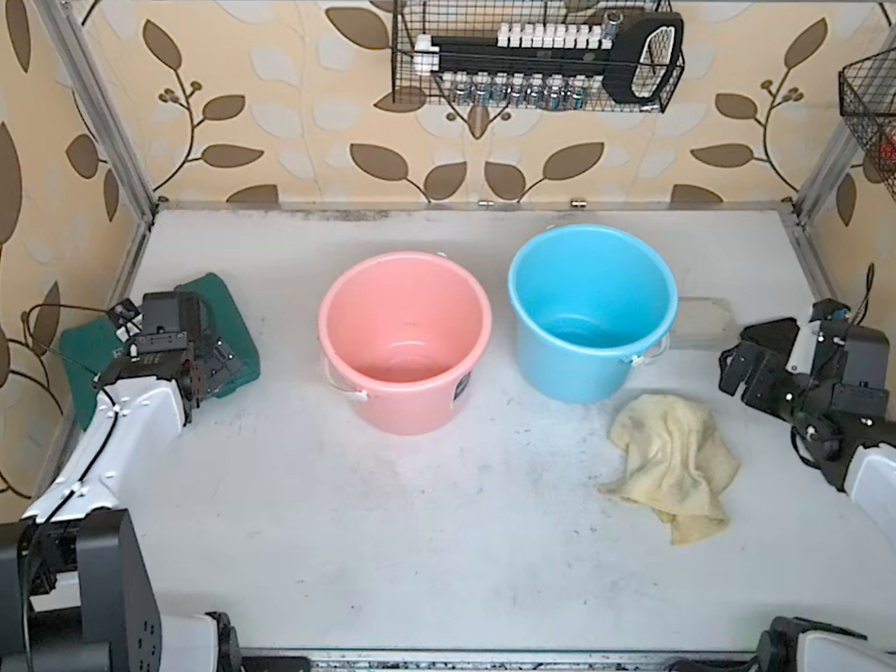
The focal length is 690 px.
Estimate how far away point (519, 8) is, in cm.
94.1
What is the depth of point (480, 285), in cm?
89.0
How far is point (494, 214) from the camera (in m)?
1.22
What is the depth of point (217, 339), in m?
0.85
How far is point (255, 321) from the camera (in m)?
1.09
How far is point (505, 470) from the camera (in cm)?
93.0
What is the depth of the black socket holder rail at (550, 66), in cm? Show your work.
Real size ≈ 11.5 cm
Edge pixels: (547, 22), (554, 111)
Size in the image = √((554 - 547)² + (111 - 22)²) = 89 px
Depth = focal length × real size / size in the image = 690 × 11.5 / 89 = 89.2 cm
